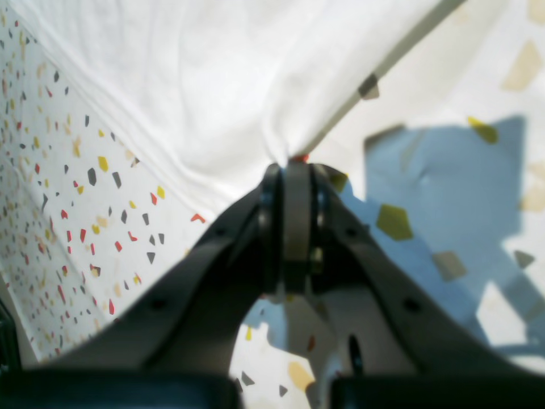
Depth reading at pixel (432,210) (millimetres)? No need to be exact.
Its depth is about 107 mm.
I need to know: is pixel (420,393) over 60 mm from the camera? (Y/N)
N
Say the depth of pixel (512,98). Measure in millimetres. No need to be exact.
I'd estimate 88 mm.
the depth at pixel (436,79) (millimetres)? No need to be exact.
The camera is 99 mm from pixel (436,79).
